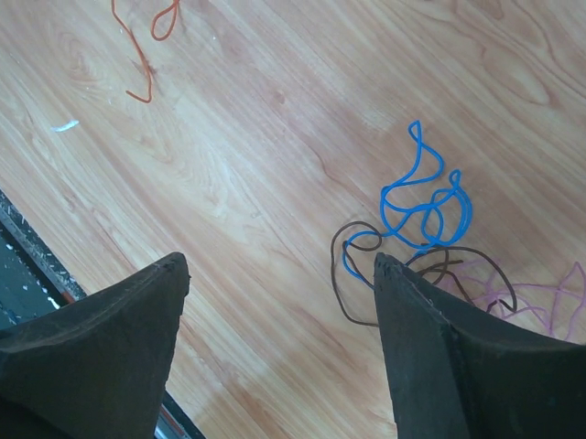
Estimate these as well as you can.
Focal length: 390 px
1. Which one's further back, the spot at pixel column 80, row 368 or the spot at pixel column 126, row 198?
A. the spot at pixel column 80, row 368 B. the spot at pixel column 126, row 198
B. the spot at pixel column 126, row 198
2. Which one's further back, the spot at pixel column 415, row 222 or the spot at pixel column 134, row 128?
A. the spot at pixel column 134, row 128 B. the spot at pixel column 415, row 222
A. the spot at pixel column 134, row 128
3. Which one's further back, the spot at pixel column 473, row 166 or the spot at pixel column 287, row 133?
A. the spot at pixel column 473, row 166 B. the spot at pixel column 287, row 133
B. the spot at pixel column 287, row 133
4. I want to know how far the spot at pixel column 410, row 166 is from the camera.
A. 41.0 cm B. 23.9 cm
B. 23.9 cm
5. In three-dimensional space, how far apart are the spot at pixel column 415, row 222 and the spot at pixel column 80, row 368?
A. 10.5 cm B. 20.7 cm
B. 20.7 cm
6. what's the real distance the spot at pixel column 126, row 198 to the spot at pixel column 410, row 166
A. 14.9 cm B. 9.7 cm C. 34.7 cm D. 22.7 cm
D. 22.7 cm
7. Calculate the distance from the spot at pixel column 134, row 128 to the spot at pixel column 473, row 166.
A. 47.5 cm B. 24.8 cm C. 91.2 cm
B. 24.8 cm
